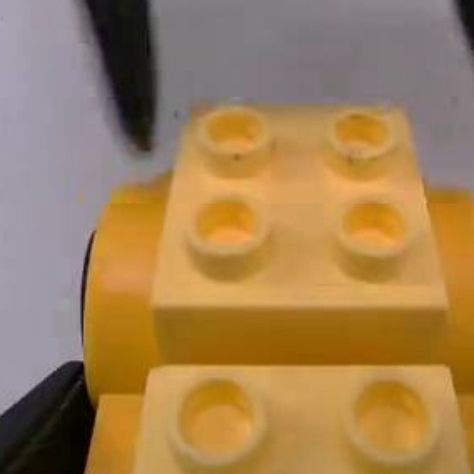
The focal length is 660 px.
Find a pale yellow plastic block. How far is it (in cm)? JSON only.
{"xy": [257, 458], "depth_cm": 6.1}
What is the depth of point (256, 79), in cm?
16.5
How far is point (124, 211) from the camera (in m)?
0.090
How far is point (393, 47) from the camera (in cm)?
17.7
